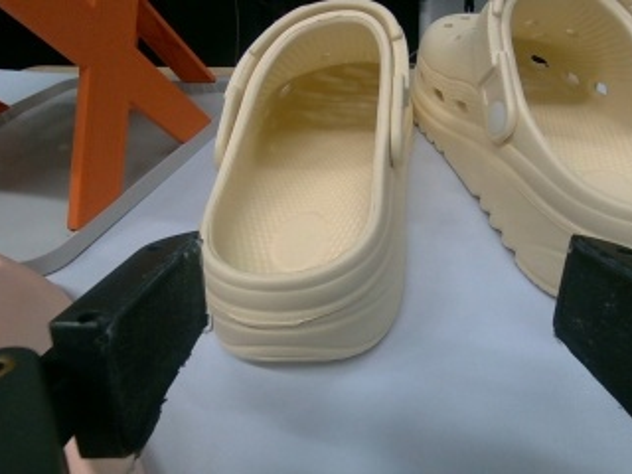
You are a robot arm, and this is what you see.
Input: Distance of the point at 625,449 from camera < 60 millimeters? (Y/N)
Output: N
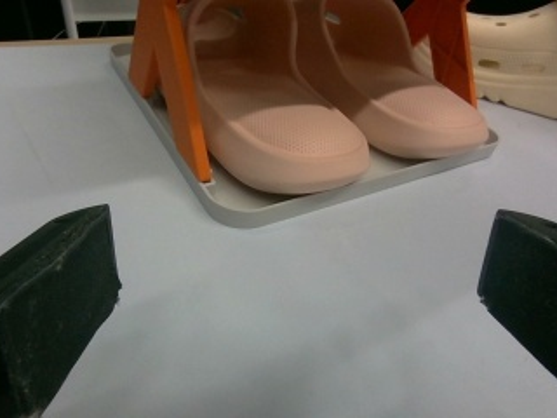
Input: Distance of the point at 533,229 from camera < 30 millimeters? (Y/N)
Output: N
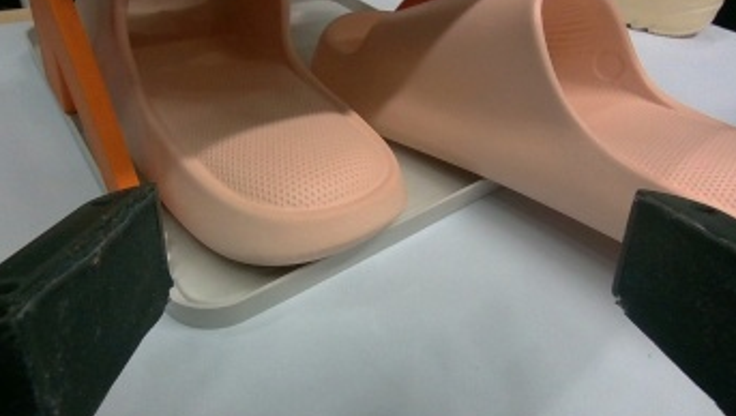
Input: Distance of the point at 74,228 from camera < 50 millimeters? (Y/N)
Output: N
